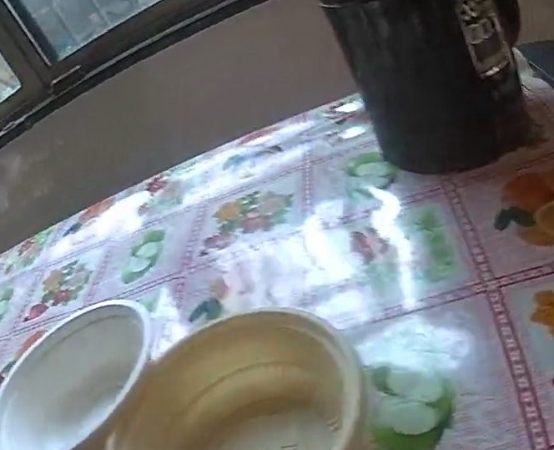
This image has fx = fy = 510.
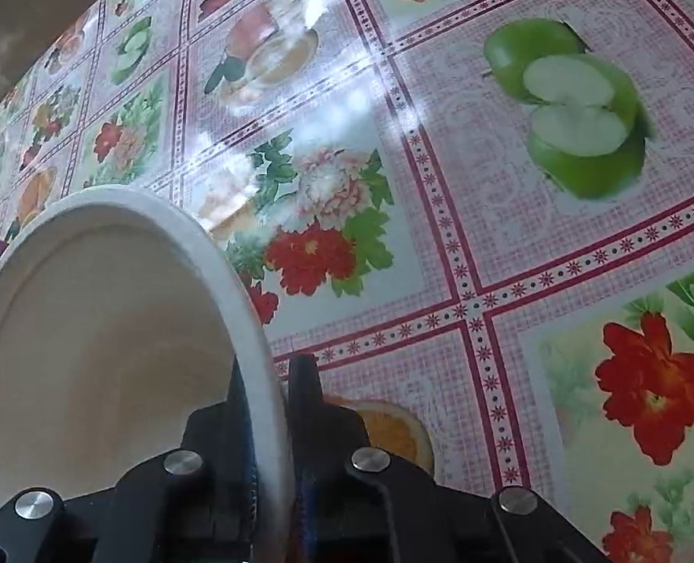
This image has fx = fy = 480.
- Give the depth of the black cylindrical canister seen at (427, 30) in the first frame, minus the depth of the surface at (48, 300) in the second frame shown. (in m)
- 0.22 meters
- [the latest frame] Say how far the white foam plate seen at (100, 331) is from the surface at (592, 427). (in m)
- Around 0.16 meters
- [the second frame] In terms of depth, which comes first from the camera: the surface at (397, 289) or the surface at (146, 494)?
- The surface at (146, 494)
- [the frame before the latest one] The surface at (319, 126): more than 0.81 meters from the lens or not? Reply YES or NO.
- NO
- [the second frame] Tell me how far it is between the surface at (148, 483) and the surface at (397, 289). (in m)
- Around 0.11 meters
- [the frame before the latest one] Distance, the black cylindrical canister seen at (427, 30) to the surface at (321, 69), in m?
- Around 0.89 meters
